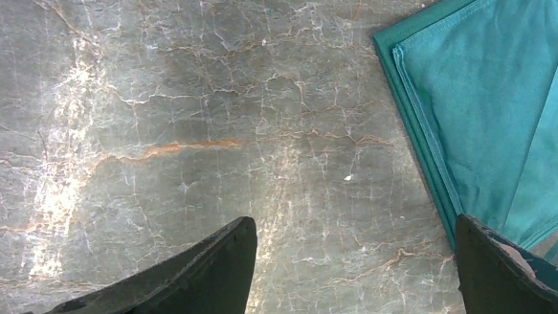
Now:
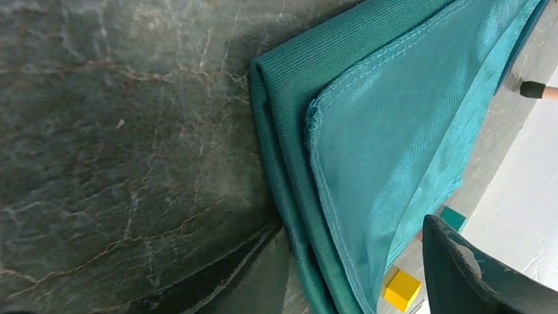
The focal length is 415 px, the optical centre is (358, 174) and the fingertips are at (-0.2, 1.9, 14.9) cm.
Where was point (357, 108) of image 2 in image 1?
[437, 57]
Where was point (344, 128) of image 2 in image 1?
[428, 68]
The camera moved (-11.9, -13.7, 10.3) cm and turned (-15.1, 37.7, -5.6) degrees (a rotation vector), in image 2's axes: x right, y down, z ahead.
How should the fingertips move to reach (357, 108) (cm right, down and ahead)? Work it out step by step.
Match in image 1: (437, 57)
Lens distortion: small
With the camera's turn undone = (437, 57) rotated by (15.1, -37.7, 5.6) degrees = (159, -102)
Disparity in y = -102 - 108 = -210 px
Pixels from centre = -102 - 174 = -276 px
Depth = (focal length * move down - pixels from centre * move ahead) / disparity = (415 * (-13.7) - (-276) * 10.3) / (-210) = (-5685.5 - (-2842.8)) / (-210) = -2842.7 / (-210) = 13.5 cm
Right of the camera = (x - centre x) * depth / focal length = (357 - 358) * 13.5 / 415 = 0.0 cm
Down from the camera = (y - centre y) * depth / focal length = (108 - 174) * 13.5 / 415 = -2.1 cm
From the fingertips = (right, down, depth) - fingertips = (0.0, -2.1, 13.5) - (-0.2, 1.9, 14.9) = (0.2, -4.0, -1.4) cm
Between the fingers? no
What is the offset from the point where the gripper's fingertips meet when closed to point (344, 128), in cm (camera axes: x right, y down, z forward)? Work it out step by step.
Match in image 1: (428, 68)
Lens distortion: small
With the camera's turn undone = (428, 68) rotated by (15.1, -37.7, 5.6) degrees = (146, -91)
Disparity in y = -91 - 128 = -219 px
Pixels from centre = -91 - 174 = -265 px
Depth = (focal length * move down - pixels from centre * move ahead) / disparity = (415 * (-13.7) - (-265) * 10.3) / (-219) = (-5685.5 - (-2729.5)) / (-219) = -2956 / (-219) = 13.5 cm
Right of the camera = (x - centre x) * depth / focal length = (344 - 358) * 13.5 / 415 = -0.5 cm
Down from the camera = (y - centre y) * depth / focal length = (128 - 174) * 13.5 / 415 = -1.5 cm
From the fingertips = (right, down, depth) - fingertips = (-0.5, -1.5, 13.5) - (-0.2, 1.9, 14.9) = (-0.3, -3.4, -1.4) cm
Between the fingers? no
